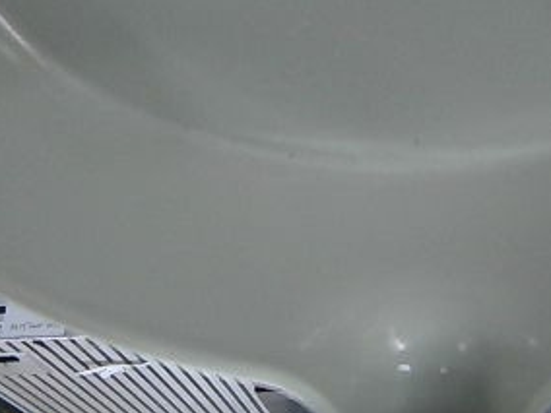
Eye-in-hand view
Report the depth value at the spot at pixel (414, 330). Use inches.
6.0 in
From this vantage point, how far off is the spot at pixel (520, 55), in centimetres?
18.0 cm
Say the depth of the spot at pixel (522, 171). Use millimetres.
178 mm
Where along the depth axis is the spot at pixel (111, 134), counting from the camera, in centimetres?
17.8 cm
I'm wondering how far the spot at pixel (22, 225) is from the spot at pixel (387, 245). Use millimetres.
64 mm
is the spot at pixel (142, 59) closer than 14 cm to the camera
No
